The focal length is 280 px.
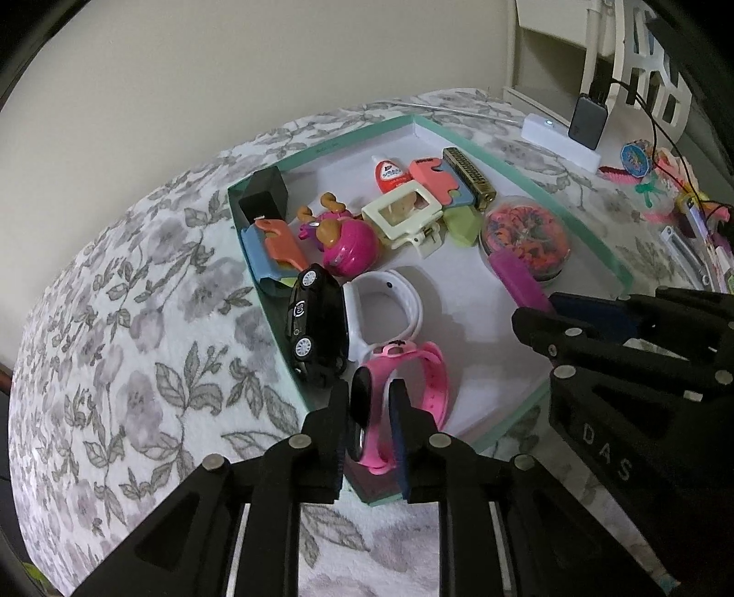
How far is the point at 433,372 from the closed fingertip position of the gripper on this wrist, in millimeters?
34

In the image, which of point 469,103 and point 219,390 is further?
point 469,103

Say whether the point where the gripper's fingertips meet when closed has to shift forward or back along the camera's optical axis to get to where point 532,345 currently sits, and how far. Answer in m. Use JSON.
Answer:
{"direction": "back", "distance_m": 0.021}

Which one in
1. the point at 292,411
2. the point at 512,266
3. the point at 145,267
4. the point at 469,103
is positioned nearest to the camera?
the point at 512,266

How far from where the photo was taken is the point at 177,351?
192mm

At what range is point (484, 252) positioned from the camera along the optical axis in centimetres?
17.9

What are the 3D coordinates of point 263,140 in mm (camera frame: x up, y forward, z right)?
(263, 345, -155)

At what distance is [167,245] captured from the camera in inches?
10.30

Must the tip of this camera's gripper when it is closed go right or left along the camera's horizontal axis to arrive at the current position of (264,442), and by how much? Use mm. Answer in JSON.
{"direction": "left", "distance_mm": 62}

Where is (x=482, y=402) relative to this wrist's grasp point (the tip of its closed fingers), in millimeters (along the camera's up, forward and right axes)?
(-15, 14, 66)

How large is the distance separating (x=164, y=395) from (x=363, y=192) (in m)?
0.245

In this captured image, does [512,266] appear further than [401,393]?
Yes

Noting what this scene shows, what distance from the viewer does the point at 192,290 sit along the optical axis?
22.0cm

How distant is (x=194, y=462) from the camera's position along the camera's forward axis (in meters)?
0.148

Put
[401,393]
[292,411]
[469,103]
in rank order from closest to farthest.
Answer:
[401,393], [292,411], [469,103]

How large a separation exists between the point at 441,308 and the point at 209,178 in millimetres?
355

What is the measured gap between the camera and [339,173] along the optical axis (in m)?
0.262

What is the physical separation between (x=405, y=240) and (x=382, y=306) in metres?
0.049

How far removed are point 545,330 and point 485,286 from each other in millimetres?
80

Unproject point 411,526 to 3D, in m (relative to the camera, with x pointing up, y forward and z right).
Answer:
(-0.113, 0.119, 0.025)

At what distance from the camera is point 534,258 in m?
0.159

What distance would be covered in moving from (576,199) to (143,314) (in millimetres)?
456

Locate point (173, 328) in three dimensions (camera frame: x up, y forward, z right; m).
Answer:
(-0.011, 0.204, -0.168)

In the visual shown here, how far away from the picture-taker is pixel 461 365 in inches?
6.17

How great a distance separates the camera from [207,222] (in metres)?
0.264

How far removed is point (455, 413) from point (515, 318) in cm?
6.1

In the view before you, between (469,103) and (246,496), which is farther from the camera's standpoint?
(469,103)
